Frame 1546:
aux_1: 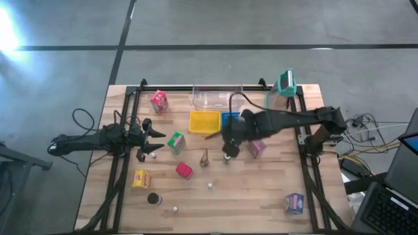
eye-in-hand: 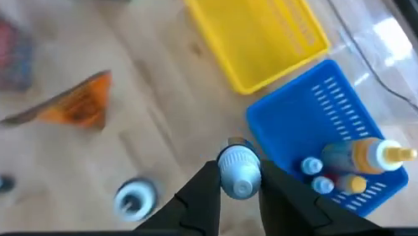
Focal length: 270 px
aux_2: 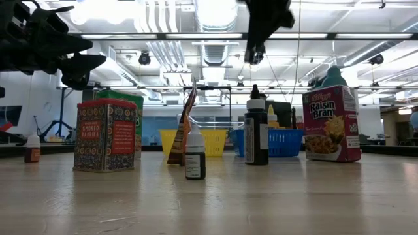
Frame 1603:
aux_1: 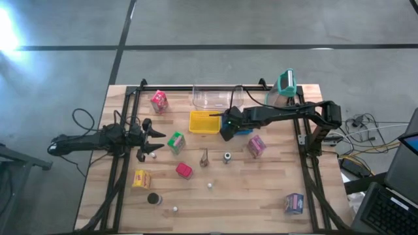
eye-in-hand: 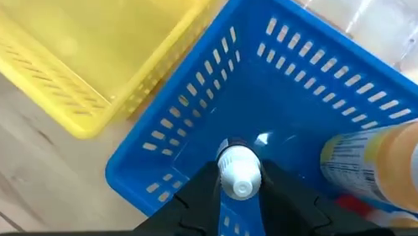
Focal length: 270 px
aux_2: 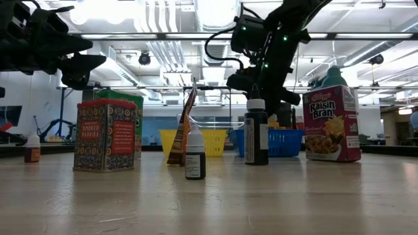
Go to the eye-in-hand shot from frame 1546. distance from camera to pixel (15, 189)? 28.5 centimetres
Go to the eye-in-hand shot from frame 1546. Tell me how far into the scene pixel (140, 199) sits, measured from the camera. 20.7 centimetres
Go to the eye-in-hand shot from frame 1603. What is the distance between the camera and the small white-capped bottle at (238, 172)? 9.3 centimetres
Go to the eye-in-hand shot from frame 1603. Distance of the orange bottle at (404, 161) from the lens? 9.1 centimetres
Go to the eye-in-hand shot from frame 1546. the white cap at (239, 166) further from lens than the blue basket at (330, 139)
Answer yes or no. no
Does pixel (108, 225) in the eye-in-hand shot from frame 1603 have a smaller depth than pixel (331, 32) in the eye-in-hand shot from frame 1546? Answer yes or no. yes
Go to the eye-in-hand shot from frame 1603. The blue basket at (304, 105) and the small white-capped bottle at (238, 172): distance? 9.7 centimetres
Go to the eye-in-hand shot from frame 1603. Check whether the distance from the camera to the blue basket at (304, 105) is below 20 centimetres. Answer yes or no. yes
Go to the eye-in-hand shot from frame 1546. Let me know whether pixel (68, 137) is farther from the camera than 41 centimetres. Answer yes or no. no
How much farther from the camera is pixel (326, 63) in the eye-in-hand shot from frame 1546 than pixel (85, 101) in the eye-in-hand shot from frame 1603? 12.9 centimetres
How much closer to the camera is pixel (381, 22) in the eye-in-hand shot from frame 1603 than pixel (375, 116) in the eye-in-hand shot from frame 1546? 16.3 centimetres
